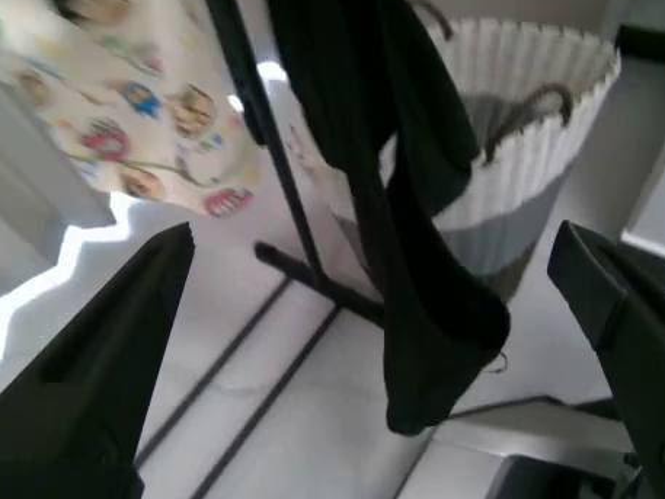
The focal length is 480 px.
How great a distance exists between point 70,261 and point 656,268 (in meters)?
1.357

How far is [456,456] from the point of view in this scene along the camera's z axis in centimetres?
61.0

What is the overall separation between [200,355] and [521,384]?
0.661 metres

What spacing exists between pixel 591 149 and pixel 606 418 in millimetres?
807

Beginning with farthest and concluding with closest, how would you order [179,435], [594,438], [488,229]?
1. [179,435]
2. [488,229]
3. [594,438]

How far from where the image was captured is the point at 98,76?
39.9 cm

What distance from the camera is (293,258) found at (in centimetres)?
112.8

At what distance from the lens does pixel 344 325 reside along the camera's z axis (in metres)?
1.033

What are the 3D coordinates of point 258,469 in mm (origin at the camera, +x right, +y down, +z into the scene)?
(-137, 406, 877)

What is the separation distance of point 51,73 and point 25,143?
762 mm

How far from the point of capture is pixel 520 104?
904 millimetres

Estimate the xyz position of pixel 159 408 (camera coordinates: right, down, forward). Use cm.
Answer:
(-35.5, 32.6, 97.6)

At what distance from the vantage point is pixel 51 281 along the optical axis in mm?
1193

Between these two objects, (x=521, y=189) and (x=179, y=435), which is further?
(x=179, y=435)

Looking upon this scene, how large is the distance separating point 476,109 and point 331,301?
1.661ft

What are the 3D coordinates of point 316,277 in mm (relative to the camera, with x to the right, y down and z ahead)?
(-35, 60, 1039)

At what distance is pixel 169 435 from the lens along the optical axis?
37.06 inches

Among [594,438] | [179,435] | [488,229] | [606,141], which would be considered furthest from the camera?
[606,141]

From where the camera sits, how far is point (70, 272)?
120.4cm

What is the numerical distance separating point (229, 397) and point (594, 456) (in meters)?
0.662

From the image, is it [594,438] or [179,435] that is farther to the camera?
[179,435]

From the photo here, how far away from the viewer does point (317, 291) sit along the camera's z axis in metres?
1.091

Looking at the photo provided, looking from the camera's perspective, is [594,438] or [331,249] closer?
[594,438]
